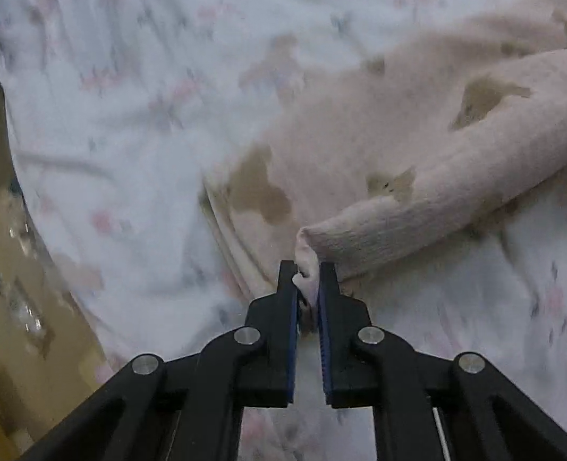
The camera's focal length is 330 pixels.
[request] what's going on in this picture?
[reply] a black two-fingered gripper is pinching the edge of a pale pinkish cloth with brownish spots, which lies on a white floral-patterned fabric.
[request] distance between the point at (353, 144) and the point at (173, 23) in centimetres? Leave out the unit.
[reply] 18.1
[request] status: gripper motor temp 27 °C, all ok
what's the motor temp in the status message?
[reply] 27 °c
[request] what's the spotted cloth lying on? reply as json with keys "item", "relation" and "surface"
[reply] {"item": "spotted cloth", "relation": "on", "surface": "white floral fabric"}
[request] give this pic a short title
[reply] gripper pinching a spotted cloth
[request] Straight-line distance, pixel (357, 107) to pixel (550, 112) in centimetres? Leave out the unit.
[reply] 10.2
[request] How far apart, point to point, are pixel (363, 391) and pixel (401, 343) in centimetres? Leave out the unit.
[reply] 1.5
[request] Who's closer to the camera, the point at (353, 144) or the point at (173, 23)?
[reply] point at (353, 144)
